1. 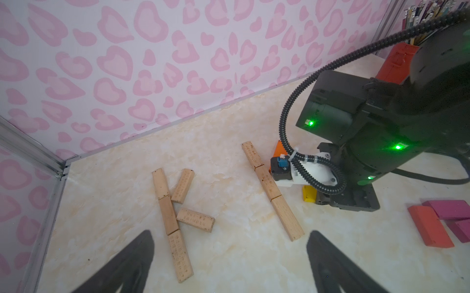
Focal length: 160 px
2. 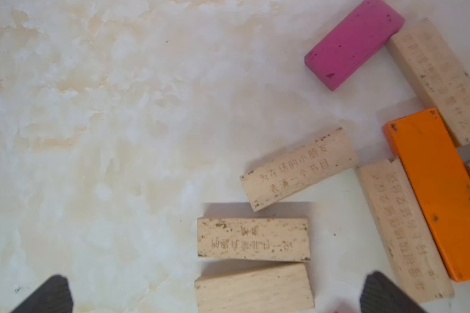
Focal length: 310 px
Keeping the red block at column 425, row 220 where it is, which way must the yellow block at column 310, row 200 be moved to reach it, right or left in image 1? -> Right.
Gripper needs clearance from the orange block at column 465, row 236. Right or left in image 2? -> Left.
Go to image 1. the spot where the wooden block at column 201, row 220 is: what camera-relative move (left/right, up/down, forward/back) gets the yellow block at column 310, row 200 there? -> 215 mm to the left, then 40 mm down, then 1 mm forward.
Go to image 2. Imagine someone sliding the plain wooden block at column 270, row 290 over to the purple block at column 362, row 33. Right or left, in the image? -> Right.
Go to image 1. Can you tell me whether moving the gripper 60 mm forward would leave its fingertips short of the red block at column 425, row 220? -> Yes.
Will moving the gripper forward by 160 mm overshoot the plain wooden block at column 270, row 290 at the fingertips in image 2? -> Yes.
